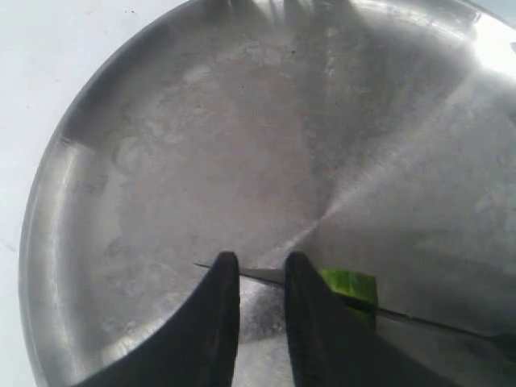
In the gripper's forward direction, the gap from the tips to the steel plate at (x=339, y=131) measures 9.4 centimetres.
The horizontal offset in the image from the tool tip to the steel plate at (x=339, y=131) is 4.0 centimetres to the right.
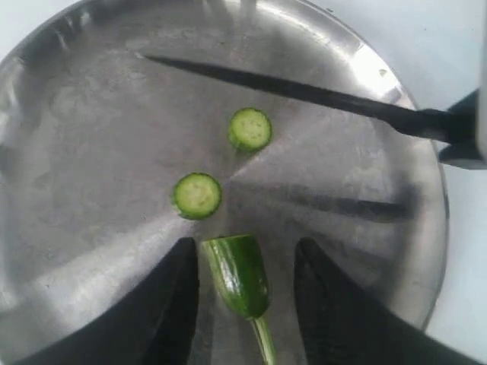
In the gripper's forward direction, the gap from the tips to the green vegetable at (x=233, y=256) measures 4.5 centimetres.
The horizontal offset in the image from the tool tip to the green vegetable at (x=233, y=256) is 0.5 centimetres to the left.
